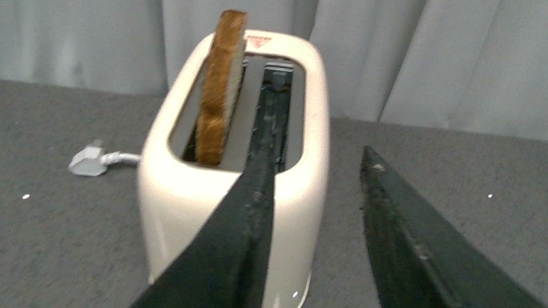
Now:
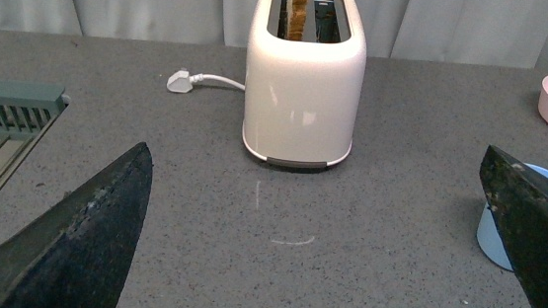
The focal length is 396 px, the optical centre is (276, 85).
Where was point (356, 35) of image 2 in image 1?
[311, 153]
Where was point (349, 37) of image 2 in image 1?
[299, 155]
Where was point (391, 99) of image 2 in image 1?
hidden
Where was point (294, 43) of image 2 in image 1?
[204, 173]
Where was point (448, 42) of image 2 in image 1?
[455, 108]
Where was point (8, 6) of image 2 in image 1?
out of view
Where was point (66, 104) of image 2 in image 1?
out of view
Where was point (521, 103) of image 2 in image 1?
out of view
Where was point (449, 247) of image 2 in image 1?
out of view
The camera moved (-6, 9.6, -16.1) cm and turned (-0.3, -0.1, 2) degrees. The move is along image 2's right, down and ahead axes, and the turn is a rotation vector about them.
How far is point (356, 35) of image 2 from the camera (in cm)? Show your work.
Same point in image 1: (311, 153)
Lens distortion: small
Corrected for the turn = (311, 153) rotated by (0.3, 0.1, -2) degrees = (314, 150)
Parallax in y = 150 - 35 = 115 px
Pixels from centre = 150 - 85 = 65 px
Depth = (focal length · move down - pixels from centre · move ahead) / parallax = (396 · 9.6 - 65 · (-16.1)) / 115 = (3801.6 - (-1046.5)) / 115 = 4848.1 / 115 = 42.2 cm
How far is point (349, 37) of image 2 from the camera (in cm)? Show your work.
Same point in image 1: (299, 155)
Lens distortion: small
Corrected for the turn = (299, 155) rotated by (0.3, 0.1, -2) degrees = (302, 152)
Parallax in y = 152 - 37 = 115 px
Pixels from centre = 152 - 85 = 67 px
Depth = (focal length · move down - pixels from centre · move ahead) / parallax = (396 · 9.6 - 67 · (-16.1)) / 115 = (3801.6 - (-1078.7)) / 115 = 4880.3 / 115 = 42.4 cm
